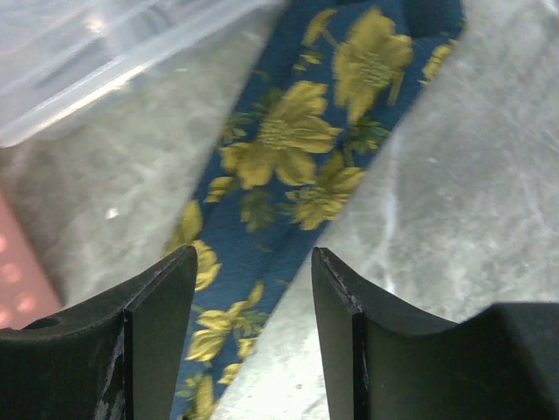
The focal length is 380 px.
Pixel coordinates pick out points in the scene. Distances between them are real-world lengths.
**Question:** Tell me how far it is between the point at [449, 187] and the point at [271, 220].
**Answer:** approx. 7.9 cm

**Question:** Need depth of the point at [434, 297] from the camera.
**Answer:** approx. 17.3 cm

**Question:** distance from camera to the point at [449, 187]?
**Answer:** approx. 16.7 cm

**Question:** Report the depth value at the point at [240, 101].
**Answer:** approx. 16.3 cm

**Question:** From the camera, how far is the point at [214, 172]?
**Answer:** approx. 16.8 cm

